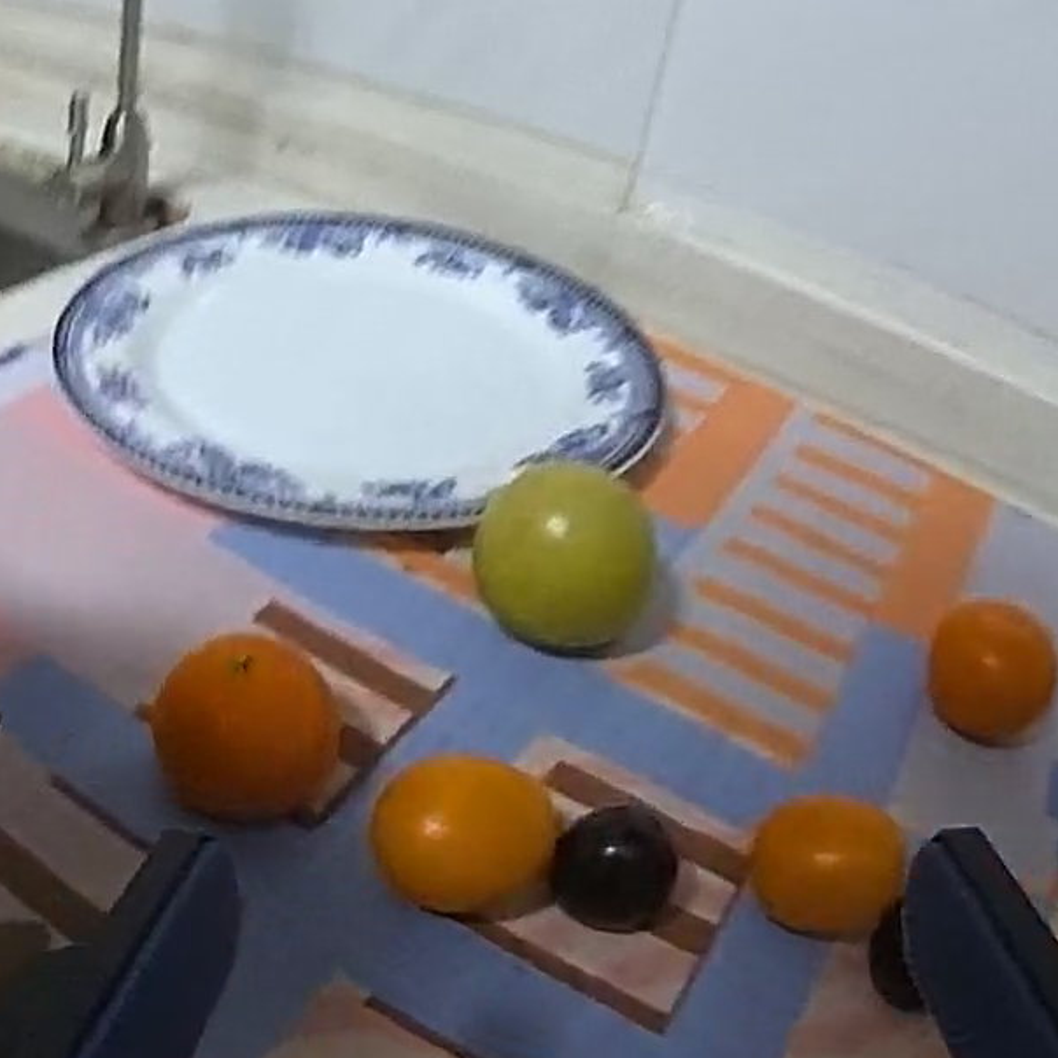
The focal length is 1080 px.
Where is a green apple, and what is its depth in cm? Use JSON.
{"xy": [566, 557], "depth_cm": 27.0}
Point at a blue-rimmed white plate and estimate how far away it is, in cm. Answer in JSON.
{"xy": [365, 373], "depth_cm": 37.8}
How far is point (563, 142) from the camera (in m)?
0.46
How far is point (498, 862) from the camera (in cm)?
20.5
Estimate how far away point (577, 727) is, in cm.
26.8
